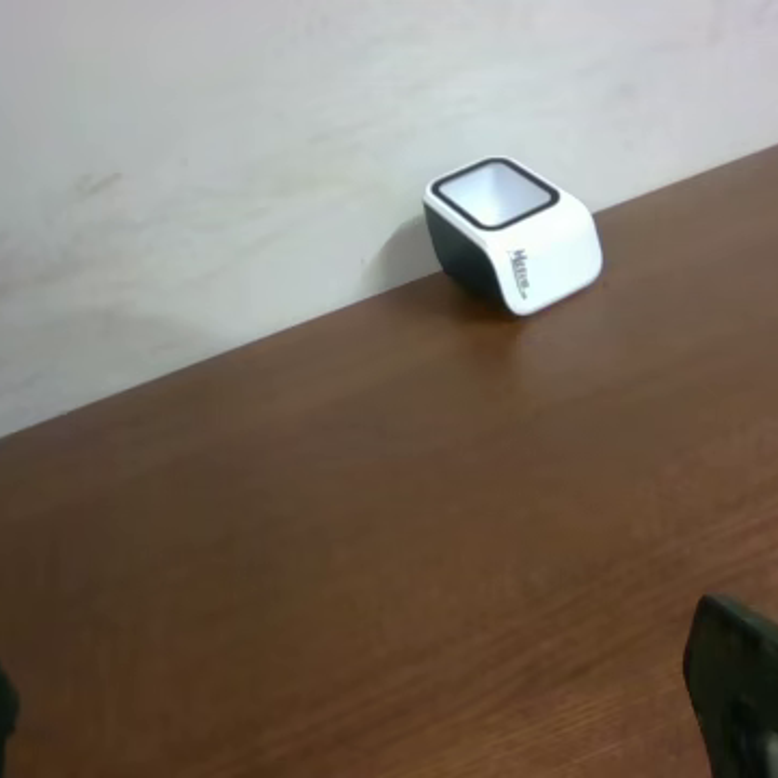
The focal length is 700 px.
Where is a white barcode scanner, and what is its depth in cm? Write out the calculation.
Location: (513, 236)
Edges: (442, 262), (585, 205)
Span in pixels = √((585 - 442)² + (262 - 205)²) = 154 px
Real span ≈ 12.0 cm
Distance from the camera = focal length · real span / span in pixels = 700 · 12.0 / 154 = 54.5 cm
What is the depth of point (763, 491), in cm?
32.0
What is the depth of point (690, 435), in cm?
36.7
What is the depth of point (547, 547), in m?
0.331
